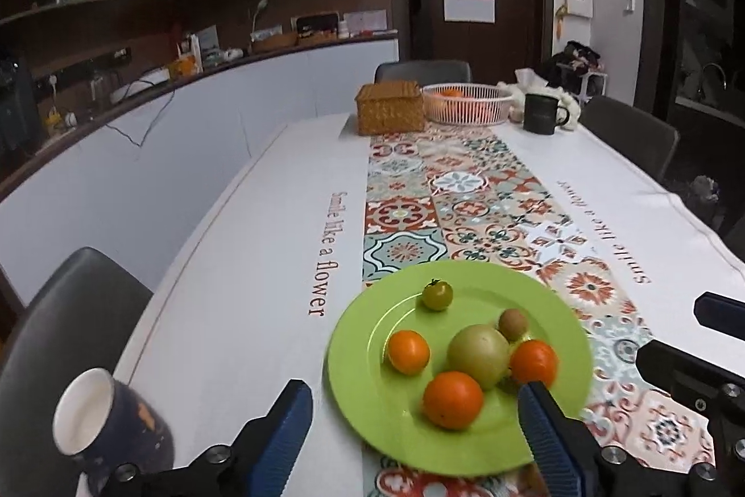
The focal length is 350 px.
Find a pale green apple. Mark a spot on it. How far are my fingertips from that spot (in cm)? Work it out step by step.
Where the fingertips would meet: pixel (414, 386), depth ≈ 13.1 cm
Pale green apple: pixel (479, 355), depth ≈ 24.5 cm
Ahead = object depth - fingertip depth = 24.5 - 13.1 = 11.4 cm
Right of the fingertips ≈ 4.6 cm
Down from the fingertips ≈ 0.9 cm
Distance = √(ahead² + right² + down²) = √(11.4² + 4.6² + 0.9²) = 12.3 cm
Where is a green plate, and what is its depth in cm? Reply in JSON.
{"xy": [363, 398], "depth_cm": 25.2}
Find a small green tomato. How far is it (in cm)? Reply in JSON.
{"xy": [438, 294], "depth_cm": 31.5}
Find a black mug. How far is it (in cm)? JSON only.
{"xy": [541, 114], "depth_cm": 72.6}
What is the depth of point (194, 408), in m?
0.258
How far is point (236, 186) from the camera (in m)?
0.610
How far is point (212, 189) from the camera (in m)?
1.289
